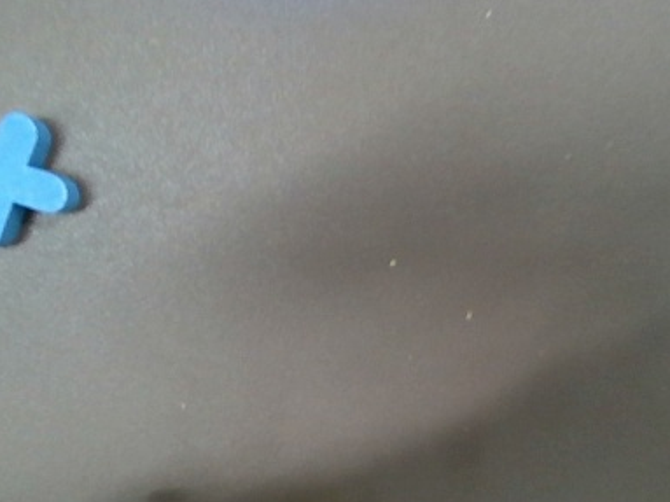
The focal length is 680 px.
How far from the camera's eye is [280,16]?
0.155m

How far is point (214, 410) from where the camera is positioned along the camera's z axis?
0.527ft

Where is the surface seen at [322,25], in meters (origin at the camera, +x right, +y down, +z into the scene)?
(-0.003, -0.050, 0.155)

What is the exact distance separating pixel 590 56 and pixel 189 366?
11.7 cm

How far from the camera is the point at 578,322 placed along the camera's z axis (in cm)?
15.7

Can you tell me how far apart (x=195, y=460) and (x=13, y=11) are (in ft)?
0.362

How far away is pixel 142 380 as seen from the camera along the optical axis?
161 mm

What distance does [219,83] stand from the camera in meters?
0.156

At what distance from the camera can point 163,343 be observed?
16.0 cm

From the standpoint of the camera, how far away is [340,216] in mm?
157

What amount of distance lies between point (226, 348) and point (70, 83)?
70 millimetres

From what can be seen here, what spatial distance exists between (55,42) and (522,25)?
0.343 feet

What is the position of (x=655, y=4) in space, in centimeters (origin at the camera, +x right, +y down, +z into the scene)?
(7.2, -5.6, 15.3)

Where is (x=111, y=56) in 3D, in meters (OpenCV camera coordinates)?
(-0.050, -0.043, 0.157)

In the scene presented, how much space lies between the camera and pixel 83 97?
0.516 feet

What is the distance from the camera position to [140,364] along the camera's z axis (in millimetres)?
160

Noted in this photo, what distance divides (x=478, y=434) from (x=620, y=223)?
6.0cm

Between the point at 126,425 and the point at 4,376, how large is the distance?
0.031 meters
